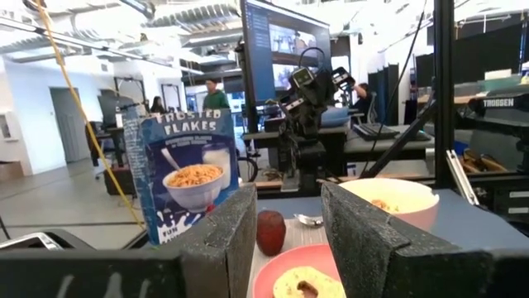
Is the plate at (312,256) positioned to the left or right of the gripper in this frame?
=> Right.
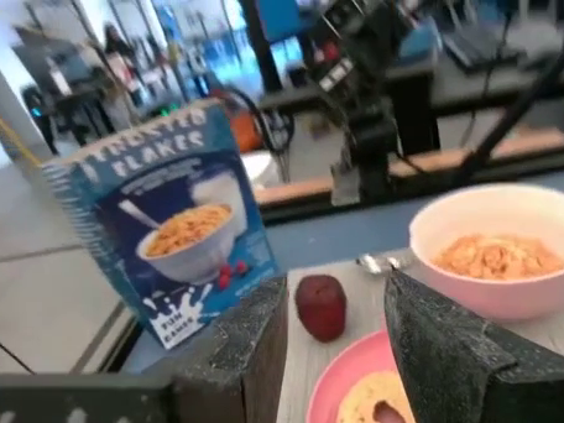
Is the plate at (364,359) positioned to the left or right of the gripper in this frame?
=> Right.
